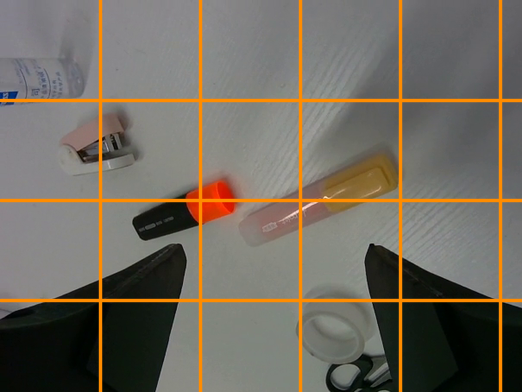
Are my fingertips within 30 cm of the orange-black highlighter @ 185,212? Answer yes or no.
yes
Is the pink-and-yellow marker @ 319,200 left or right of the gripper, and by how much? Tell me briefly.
Roughly 2.9 cm right.
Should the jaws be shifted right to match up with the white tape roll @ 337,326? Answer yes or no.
yes
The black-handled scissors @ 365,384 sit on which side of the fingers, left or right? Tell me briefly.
Going by the photo, right.
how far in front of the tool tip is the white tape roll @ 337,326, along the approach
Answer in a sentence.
It's 2.1 cm.
